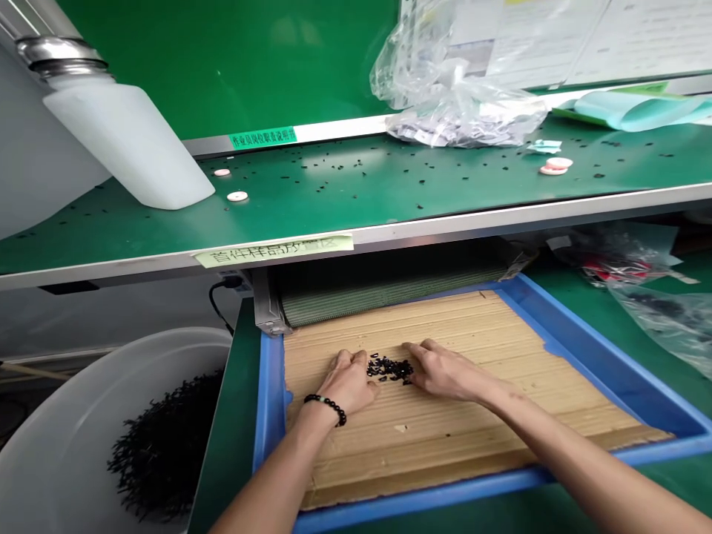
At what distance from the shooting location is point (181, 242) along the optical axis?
0.533 ft

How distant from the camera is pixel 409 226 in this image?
168mm

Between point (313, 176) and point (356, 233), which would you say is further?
point (313, 176)

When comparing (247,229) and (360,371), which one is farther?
(360,371)

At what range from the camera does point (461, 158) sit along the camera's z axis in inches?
10.29

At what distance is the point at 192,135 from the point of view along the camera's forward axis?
0.41 metres

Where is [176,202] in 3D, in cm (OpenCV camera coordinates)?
(-15.9, -7.5, 20.0)

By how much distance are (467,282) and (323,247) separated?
377 millimetres

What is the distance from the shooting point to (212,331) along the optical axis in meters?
0.76

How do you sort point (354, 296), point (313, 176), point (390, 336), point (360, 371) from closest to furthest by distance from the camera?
1. point (313, 176)
2. point (360, 371)
3. point (354, 296)
4. point (390, 336)

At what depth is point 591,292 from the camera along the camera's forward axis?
23.32 inches

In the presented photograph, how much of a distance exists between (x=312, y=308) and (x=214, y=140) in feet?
1.19

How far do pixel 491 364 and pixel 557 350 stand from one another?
0.14 meters

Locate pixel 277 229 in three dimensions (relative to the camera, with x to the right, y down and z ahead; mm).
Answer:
(-58, -35, 168)

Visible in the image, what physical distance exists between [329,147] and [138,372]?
1084 mm

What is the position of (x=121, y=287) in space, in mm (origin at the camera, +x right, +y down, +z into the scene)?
(-846, 101, 796)

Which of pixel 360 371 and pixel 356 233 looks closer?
pixel 356 233

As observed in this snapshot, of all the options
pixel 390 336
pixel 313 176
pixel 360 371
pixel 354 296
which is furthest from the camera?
pixel 390 336

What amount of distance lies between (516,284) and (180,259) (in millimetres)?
624

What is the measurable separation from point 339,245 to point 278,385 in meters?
0.40

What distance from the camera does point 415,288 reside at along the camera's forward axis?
1.427ft

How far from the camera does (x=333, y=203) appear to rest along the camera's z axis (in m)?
0.20

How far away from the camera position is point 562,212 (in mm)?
175
